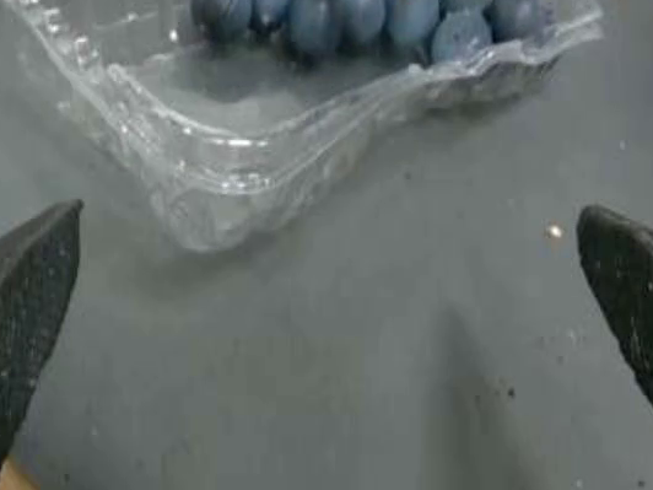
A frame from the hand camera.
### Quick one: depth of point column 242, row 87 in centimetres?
18.4

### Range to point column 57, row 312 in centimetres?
10.5

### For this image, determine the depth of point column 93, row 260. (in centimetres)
13.0

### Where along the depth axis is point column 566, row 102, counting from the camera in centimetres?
24.3

